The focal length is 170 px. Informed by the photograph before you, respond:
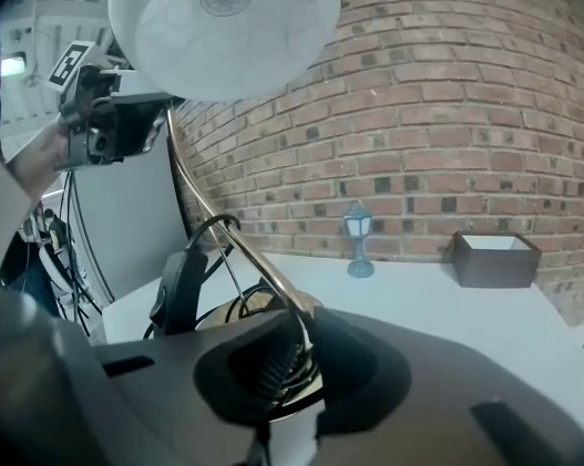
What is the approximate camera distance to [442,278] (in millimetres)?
317

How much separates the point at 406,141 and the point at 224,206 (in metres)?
0.730

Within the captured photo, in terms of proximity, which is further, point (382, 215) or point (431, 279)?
point (382, 215)

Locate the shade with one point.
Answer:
(223,14)

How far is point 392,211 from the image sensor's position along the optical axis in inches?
16.12

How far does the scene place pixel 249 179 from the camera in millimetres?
617

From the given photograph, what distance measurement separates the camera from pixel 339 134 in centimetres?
40.9

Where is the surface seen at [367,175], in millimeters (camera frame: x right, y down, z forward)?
(203, -157, 412)

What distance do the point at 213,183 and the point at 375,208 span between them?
689 millimetres

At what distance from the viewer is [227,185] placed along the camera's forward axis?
2.252ft

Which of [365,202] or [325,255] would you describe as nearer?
[365,202]

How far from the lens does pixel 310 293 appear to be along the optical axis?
1.314ft

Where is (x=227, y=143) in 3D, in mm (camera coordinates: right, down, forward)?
(-265, -360, 612)

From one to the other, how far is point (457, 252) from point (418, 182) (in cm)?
21.5

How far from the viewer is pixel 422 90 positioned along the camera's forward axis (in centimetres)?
25.9

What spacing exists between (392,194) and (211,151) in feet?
2.432

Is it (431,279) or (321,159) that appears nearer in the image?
(431,279)

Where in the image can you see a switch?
[181,285]

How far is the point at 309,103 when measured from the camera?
0.414 metres
